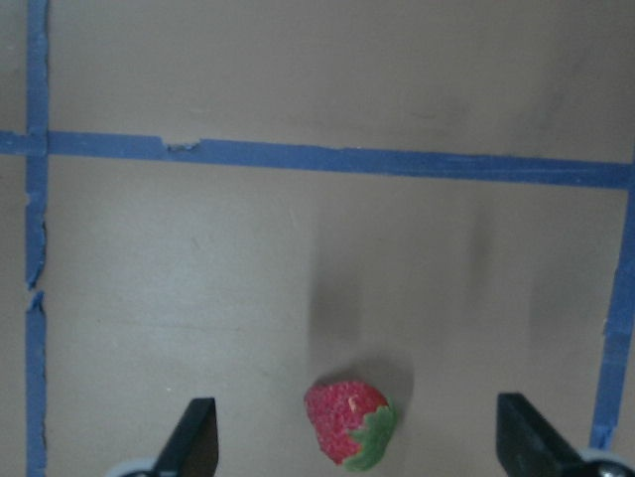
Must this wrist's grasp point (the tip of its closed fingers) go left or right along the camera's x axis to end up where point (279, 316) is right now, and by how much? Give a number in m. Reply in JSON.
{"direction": "left", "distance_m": 0.029}

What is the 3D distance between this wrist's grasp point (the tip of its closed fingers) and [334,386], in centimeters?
2.3

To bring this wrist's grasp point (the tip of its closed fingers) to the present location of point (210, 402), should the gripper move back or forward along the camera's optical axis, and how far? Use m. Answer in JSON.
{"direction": "back", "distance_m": 0.019}

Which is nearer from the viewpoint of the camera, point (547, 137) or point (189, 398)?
point (547, 137)

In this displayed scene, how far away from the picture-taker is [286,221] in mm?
189

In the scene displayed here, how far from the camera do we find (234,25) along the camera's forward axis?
182mm

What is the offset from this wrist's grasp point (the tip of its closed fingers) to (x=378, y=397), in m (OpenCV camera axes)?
(0.011, 0.002, 0.016)

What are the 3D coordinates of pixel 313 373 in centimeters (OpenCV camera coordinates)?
(-0.2, 5.6, 19.6)

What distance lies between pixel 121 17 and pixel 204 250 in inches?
3.92

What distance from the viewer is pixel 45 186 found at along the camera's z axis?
19.5cm

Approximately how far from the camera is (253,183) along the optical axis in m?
0.19

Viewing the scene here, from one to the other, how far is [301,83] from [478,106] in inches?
2.74

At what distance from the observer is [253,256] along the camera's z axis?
0.629 ft

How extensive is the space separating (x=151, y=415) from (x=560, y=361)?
175 millimetres

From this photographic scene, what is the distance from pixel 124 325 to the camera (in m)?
0.20

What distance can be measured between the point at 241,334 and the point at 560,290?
131 millimetres

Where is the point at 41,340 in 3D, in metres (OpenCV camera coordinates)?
(-0.123, 0.044, 0.203)

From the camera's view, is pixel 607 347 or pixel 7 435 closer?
pixel 607 347

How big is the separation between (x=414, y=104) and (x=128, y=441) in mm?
190

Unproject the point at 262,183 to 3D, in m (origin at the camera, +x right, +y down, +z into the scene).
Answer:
(-0.023, -0.023, 0.188)

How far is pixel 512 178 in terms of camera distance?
18.0 cm

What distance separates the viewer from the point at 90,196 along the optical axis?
0.19m

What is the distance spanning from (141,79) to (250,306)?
0.337ft

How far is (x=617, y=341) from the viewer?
0.18 meters
